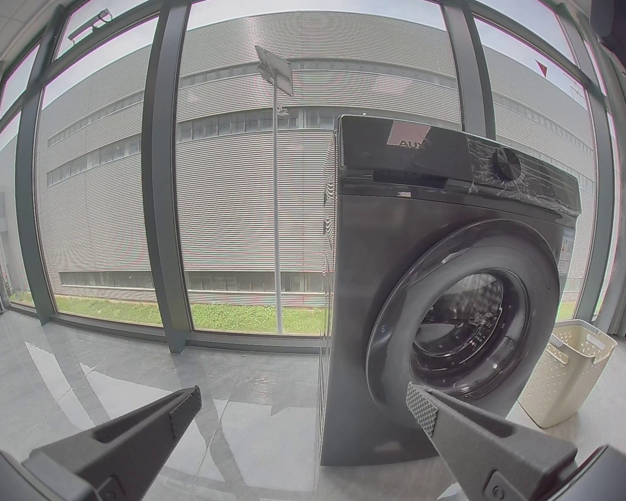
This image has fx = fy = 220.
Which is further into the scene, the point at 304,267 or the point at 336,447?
The point at 304,267
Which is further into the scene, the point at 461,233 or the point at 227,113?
The point at 227,113
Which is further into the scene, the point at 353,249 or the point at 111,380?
The point at 111,380
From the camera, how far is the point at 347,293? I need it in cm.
34.7 cm
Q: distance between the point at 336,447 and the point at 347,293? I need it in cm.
42.6 cm
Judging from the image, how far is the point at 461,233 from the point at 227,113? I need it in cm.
104.7 cm
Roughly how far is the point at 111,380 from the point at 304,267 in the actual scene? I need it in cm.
107.4 cm
